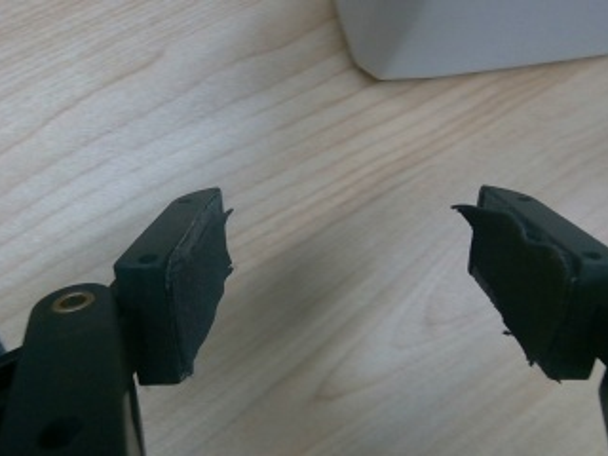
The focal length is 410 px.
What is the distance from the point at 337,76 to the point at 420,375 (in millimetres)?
111

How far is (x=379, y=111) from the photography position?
152 millimetres

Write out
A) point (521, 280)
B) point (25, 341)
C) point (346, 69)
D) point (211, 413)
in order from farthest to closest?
1. point (346, 69)
2. point (211, 413)
3. point (521, 280)
4. point (25, 341)

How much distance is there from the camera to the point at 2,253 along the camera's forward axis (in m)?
0.131

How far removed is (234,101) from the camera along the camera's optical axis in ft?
0.480

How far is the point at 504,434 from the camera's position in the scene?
140 mm

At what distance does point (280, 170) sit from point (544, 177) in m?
0.103

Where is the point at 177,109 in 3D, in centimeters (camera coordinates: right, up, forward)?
(-4.3, 4.1, 14.3)

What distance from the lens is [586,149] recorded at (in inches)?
6.29

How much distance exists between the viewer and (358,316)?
140 millimetres

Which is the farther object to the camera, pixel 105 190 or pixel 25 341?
pixel 105 190

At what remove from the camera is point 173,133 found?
0.467 feet

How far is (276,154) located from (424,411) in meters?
0.102

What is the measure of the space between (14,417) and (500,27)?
14.7cm

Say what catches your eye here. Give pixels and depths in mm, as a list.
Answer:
- box (512,38): 131 mm

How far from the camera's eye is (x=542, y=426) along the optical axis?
5.59 inches

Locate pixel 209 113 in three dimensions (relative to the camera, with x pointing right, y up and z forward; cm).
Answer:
(-3.2, 4.0, 14.5)

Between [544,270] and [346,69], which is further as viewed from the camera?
[346,69]
